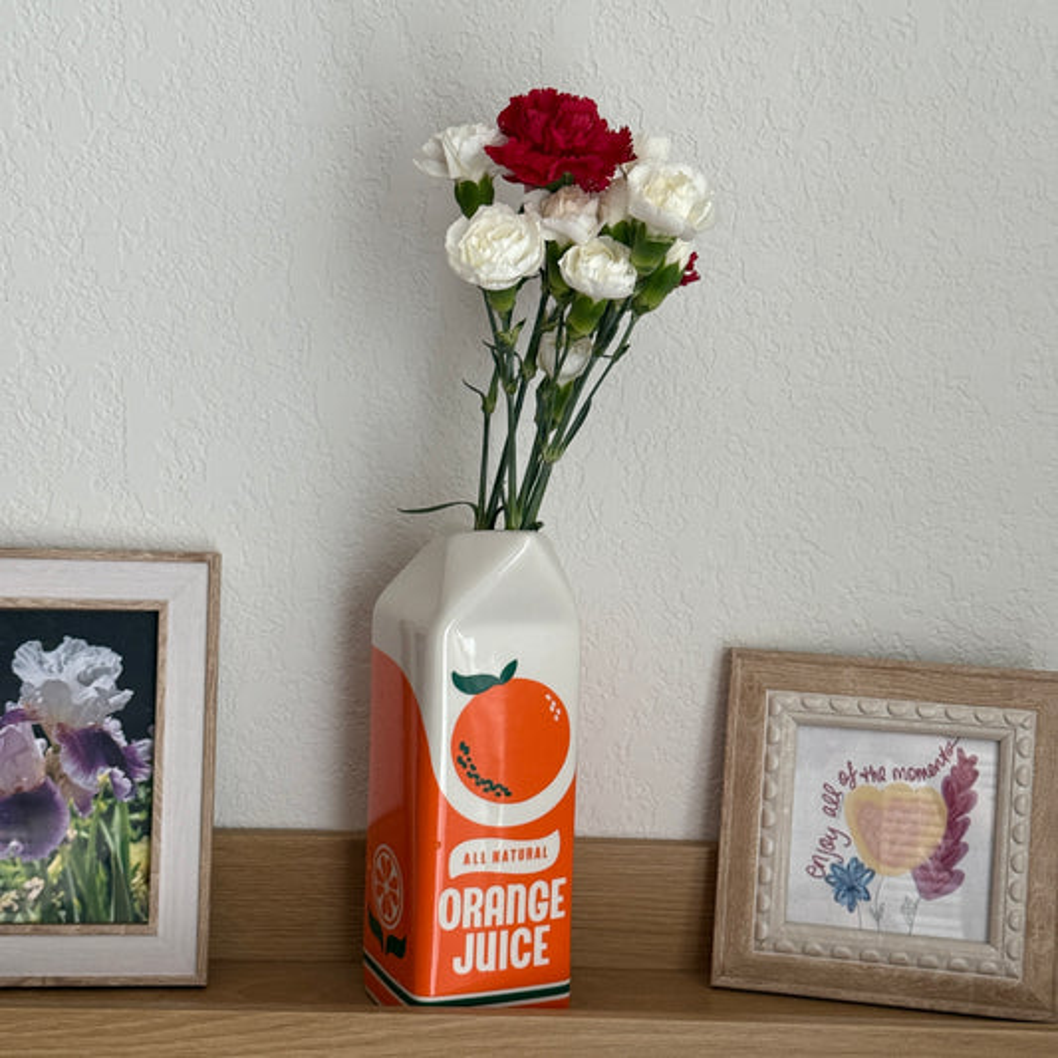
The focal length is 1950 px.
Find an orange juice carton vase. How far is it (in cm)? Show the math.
Position in the image: (471, 777)
Edge pixels: (463, 1003), (483, 534)
Size in pixels = sqrt((483 - 463)**2 + (1003 - 534)**2) = 469 px
Physical size ~ 23.1 cm
Depth = focal length * physical size / size in pixels = 1950 * 23.1 / 469 = 96.0 cm
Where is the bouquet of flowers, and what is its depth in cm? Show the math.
Position in the image: (572, 259)
Edge pixels: (517, 529), (588, 100)
Size in pixels = sqrt((588 - 517)**2 + (529 - 100)**2) = 435 px
Physical size ~ 20.8 cm
Depth = focal length * physical size / size in pixels = 1950 * 20.8 / 435 = 93.2 cm
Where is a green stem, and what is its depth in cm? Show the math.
Position in the image: (572, 415)
Edge pixels: (523, 517), (626, 304)
Size in pixels = sqrt((626 - 523)**2 + (517 - 304)**2) = 237 px
Physical size ~ 11.8 cm
Depth = focal length * physical size / size in pixels = 1950 * 11.8 / 237 = 97.1 cm
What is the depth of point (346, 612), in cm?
103.5
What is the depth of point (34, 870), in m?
0.994
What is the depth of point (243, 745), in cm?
103.8
